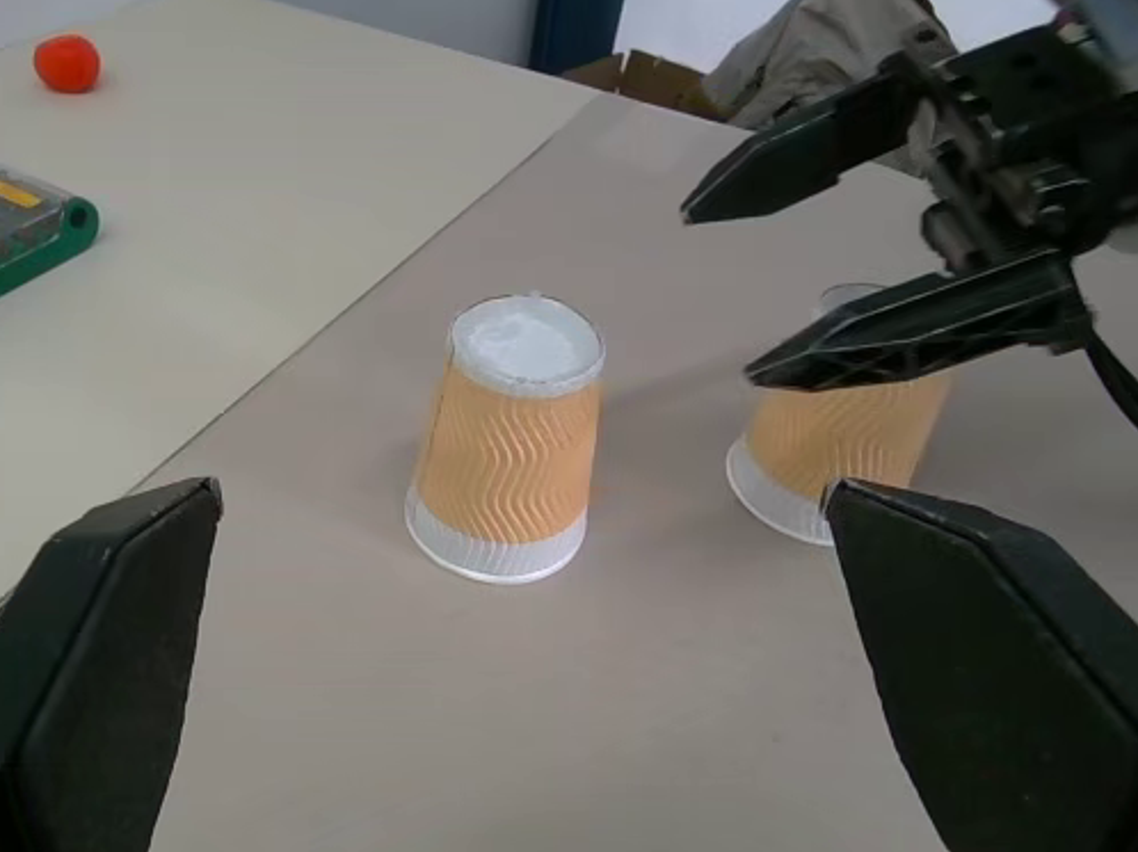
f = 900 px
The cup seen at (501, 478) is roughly 59 mm across.
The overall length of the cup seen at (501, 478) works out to 103 mm.
